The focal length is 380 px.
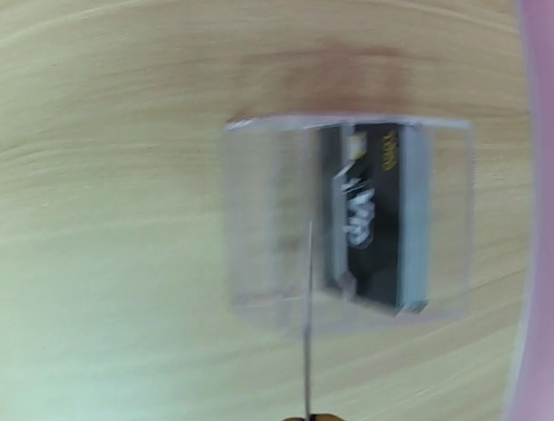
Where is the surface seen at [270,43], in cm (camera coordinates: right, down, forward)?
(-0.5, -9.7, 20.5)

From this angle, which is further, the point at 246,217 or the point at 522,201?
the point at 522,201

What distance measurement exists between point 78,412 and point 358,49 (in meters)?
0.295

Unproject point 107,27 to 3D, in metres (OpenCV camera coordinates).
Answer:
(-0.098, -0.106, 0.179)

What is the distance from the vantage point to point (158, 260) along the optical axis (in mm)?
203

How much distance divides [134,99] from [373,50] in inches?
5.82

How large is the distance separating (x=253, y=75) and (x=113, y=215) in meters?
0.109

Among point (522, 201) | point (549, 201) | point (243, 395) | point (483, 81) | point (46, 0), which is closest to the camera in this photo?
point (46, 0)

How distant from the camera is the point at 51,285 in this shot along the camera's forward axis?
0.611 ft

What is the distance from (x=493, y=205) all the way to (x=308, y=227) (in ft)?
0.511

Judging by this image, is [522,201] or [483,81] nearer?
[483,81]

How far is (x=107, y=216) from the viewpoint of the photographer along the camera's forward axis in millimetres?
192

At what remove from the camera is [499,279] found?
0.898 feet

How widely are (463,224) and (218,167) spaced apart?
17.8cm

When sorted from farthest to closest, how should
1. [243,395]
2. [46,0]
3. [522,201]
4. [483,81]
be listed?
[522,201] → [483,81] → [243,395] → [46,0]

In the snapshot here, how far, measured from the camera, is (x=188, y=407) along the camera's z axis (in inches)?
8.48

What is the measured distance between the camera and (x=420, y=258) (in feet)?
0.544

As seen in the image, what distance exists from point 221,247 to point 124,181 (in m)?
0.066

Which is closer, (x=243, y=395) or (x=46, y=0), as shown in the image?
(x=46, y=0)

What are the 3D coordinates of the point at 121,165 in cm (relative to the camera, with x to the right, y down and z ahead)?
(-8.4, -2.5, 19.2)

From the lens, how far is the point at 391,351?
25.1 cm

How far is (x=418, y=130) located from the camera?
0.523ft

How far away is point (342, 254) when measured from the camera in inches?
7.61
